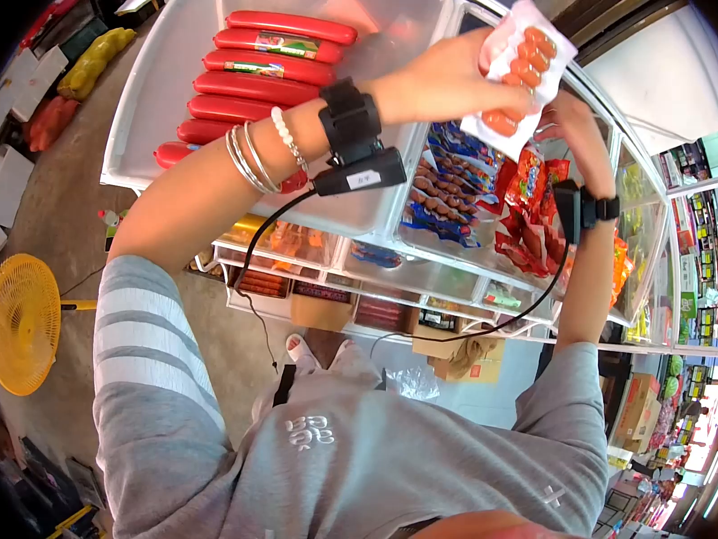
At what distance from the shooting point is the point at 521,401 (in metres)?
0.305

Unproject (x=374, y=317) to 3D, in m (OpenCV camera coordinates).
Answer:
(0.054, 0.167, 0.958)

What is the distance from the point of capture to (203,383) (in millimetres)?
186

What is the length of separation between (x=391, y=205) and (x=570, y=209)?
7.65 inches

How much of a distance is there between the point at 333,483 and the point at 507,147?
0.297 m

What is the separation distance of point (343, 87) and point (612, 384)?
198.8cm

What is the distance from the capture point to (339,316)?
0.928m

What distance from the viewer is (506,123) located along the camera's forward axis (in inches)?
6.58

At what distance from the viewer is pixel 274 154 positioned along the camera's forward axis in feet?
0.535

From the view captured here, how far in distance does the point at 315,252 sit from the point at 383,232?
20.95 inches

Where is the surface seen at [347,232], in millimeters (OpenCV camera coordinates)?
(-10, -33, 245)

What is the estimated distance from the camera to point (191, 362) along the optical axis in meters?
0.178

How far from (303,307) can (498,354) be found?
3.255 ft

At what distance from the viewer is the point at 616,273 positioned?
363 millimetres

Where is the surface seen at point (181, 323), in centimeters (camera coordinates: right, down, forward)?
(-13.4, 3.9, 17.4)

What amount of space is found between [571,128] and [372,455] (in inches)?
15.42

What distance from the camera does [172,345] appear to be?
0.153 meters

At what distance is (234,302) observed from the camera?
0.910 meters
